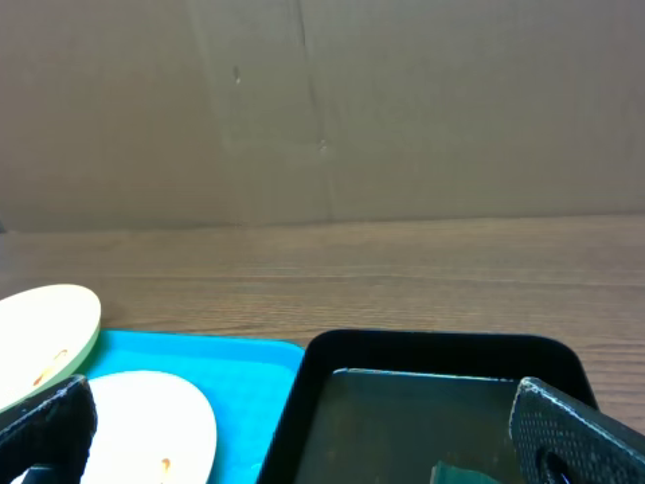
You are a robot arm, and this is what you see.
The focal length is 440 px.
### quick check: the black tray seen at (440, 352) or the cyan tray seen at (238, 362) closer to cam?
black tray

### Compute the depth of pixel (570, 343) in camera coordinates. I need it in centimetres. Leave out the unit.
36.5

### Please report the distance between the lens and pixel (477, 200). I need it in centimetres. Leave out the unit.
59.0

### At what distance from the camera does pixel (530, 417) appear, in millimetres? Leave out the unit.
90

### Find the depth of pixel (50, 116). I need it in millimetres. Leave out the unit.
693

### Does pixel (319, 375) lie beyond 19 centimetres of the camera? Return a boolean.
True

